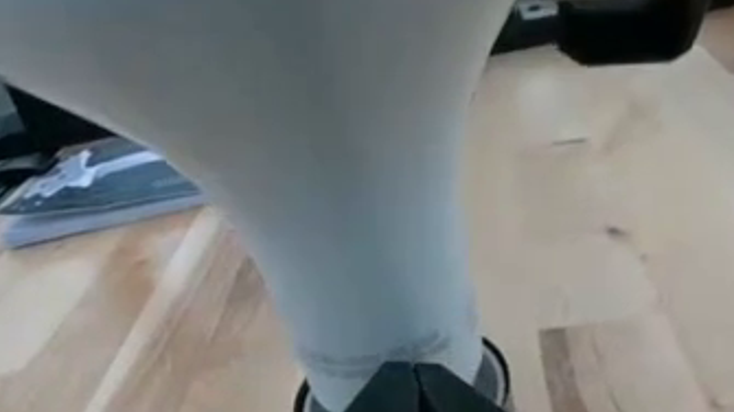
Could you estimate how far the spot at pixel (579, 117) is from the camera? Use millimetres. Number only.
406

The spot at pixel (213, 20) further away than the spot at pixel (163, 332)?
No

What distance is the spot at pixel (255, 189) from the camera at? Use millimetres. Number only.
101

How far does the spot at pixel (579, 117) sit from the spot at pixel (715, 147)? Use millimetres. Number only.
82

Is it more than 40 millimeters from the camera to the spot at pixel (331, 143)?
Yes

